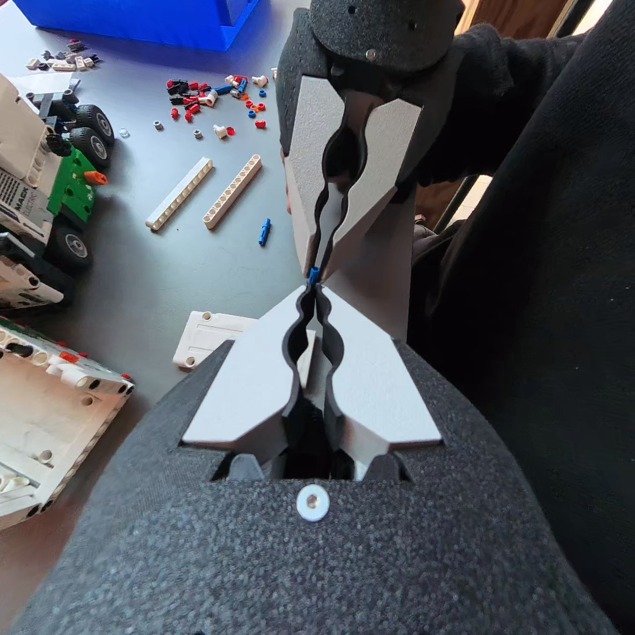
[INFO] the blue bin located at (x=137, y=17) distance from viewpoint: 31.2 centimetres
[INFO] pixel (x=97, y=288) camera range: 20.0 centimetres
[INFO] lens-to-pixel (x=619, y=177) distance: 12.6 centimetres
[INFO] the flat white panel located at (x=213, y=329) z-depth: 18.1 centimetres
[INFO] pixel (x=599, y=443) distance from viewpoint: 12.8 centimetres
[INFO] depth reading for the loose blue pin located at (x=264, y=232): 21.6 centimetres
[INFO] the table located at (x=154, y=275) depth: 20.6 centimetres
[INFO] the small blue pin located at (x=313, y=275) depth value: 14.8 centimetres
